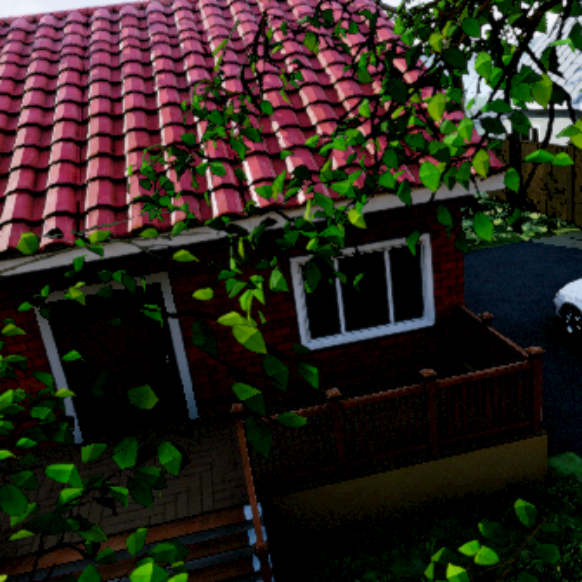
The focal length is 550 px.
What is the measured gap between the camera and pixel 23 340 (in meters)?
7.24

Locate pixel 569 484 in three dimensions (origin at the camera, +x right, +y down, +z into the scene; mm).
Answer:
(3412, 2363, 6962)

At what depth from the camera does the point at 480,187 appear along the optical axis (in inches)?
277

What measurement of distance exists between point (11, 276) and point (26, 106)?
278cm

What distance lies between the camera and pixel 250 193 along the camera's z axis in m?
6.82

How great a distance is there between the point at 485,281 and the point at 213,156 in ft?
28.3

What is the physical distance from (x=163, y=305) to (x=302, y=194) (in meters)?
2.43

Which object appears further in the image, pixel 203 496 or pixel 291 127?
pixel 291 127

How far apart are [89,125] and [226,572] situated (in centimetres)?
604

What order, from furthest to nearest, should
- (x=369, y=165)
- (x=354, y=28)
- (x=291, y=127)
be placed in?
(x=291, y=127)
(x=369, y=165)
(x=354, y=28)

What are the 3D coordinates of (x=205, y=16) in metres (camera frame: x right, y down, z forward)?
(-1.57, -5.01, 9.90)

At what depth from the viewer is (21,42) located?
9500mm

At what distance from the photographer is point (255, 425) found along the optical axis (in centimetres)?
88

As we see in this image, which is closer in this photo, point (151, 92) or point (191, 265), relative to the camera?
point (191, 265)

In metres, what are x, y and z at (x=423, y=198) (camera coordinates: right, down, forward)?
(1.66, -1.17, 6.95)

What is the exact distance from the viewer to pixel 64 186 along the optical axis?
6.88 metres

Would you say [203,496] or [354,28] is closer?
[354,28]

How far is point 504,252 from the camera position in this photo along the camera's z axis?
599 inches

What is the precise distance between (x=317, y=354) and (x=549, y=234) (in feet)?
36.3

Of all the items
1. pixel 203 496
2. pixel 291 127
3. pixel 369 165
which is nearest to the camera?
pixel 203 496

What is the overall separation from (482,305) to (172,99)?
7.84m

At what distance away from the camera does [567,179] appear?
16277mm

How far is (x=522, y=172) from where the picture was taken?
18.6 m
